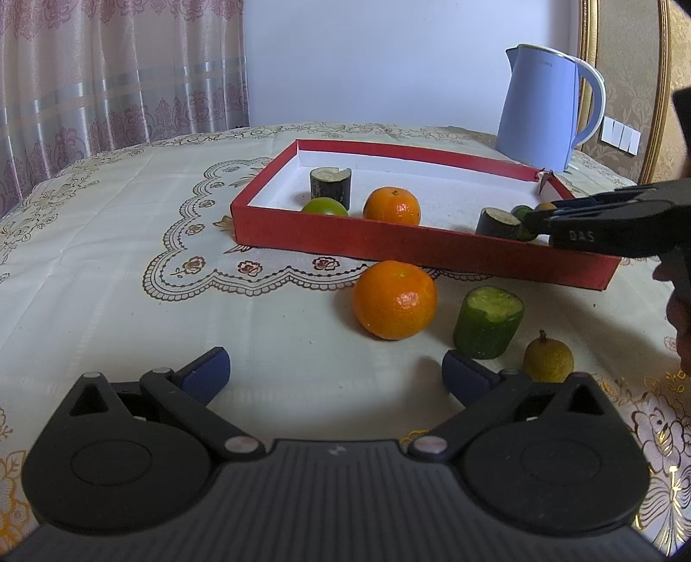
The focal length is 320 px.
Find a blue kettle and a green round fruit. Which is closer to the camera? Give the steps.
Blue kettle: at (538, 135), depth: about 44.8 cm
Green round fruit: at (322, 205), depth: about 22.3 cm
Compare the depths: 22.3 < 44.8
Closer to the camera: green round fruit
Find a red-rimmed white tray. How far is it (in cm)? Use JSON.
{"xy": [452, 186], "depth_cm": 34.0}
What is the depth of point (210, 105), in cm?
102.4
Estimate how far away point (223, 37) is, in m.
0.935
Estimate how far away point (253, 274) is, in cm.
21.1
